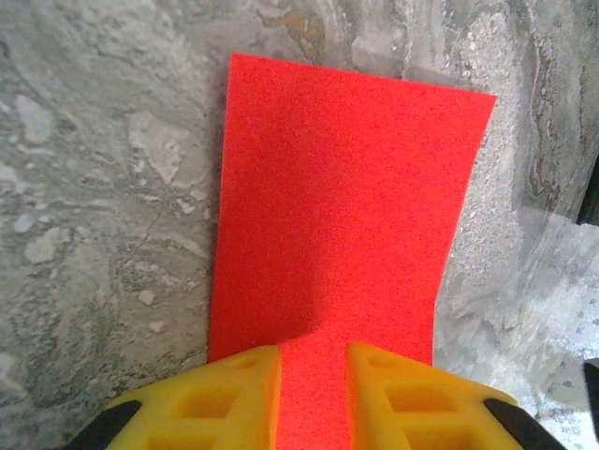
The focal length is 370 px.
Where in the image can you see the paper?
(346, 187)

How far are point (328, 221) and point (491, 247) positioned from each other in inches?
4.71

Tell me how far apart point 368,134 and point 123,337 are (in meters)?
0.064

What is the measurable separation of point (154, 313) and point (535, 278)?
0.866 ft

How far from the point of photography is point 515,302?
23.6 centimetres

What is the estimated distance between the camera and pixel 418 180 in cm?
10.1

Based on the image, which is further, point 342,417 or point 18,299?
point 342,417

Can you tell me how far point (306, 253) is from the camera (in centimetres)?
8.3

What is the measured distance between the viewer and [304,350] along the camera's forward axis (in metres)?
0.096

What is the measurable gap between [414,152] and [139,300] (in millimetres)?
73

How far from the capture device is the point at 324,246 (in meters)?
0.086

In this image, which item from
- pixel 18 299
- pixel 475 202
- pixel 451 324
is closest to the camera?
pixel 18 299

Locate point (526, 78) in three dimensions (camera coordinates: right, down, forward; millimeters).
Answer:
(81, -54, 133)

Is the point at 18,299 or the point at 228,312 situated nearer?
the point at 18,299

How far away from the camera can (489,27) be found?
105mm

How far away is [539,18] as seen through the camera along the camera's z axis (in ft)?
0.405

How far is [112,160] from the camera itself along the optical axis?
5.3cm

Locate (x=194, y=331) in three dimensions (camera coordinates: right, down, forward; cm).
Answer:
(-2.2, 2.1, 7.3)
